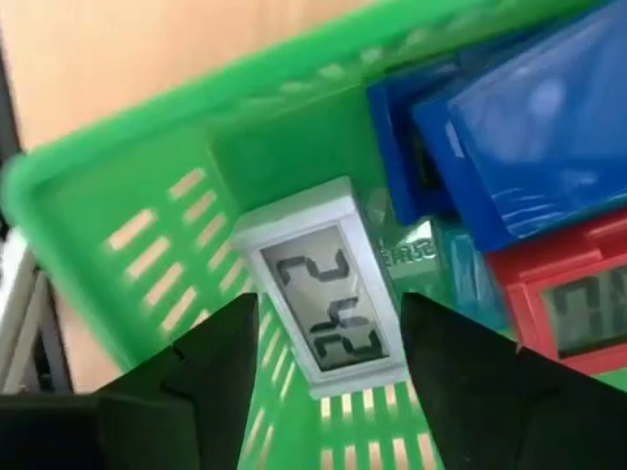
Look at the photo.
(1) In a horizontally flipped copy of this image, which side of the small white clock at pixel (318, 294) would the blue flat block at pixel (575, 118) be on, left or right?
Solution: Left.
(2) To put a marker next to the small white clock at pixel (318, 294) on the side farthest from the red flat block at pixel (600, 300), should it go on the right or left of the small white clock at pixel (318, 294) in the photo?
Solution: Left.
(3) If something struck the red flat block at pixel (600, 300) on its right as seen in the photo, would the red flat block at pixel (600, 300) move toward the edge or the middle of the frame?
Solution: The middle.
